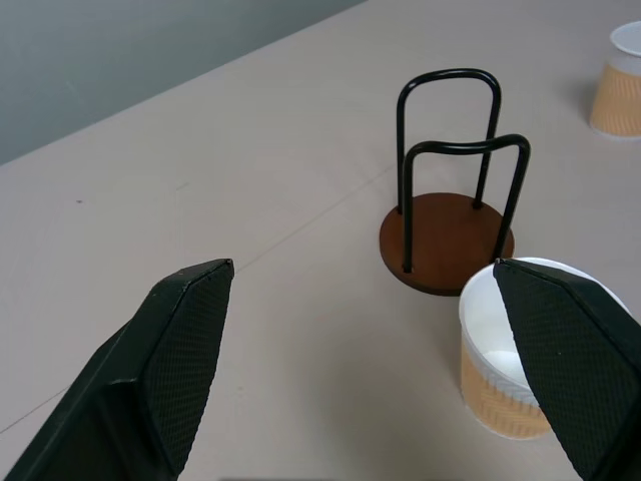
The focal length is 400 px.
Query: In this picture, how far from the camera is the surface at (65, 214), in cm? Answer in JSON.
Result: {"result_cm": 44.6}
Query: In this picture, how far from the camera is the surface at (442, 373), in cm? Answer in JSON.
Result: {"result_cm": 25.6}
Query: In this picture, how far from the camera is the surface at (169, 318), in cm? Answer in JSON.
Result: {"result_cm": 6.8}
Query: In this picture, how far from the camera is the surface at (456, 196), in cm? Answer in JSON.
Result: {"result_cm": 34.9}
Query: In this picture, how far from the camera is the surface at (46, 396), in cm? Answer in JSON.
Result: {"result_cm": 29.7}
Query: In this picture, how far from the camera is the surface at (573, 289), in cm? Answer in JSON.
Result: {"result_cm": 7.5}
